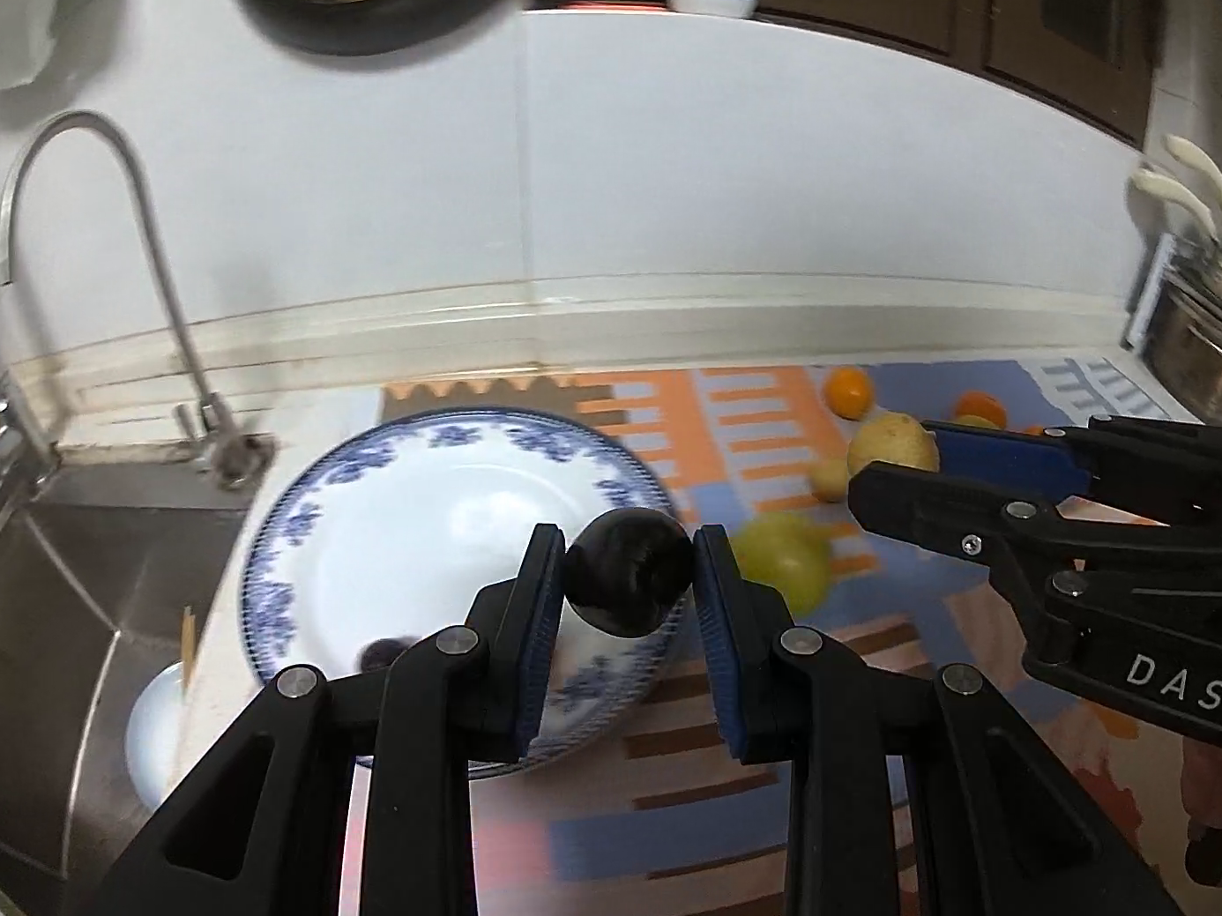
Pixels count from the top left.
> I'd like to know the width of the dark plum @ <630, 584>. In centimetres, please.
2.8 cm
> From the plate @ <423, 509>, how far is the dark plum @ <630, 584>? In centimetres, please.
19.1 cm
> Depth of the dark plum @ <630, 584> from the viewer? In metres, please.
0.112 m
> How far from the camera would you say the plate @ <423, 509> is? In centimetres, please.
26.8 cm
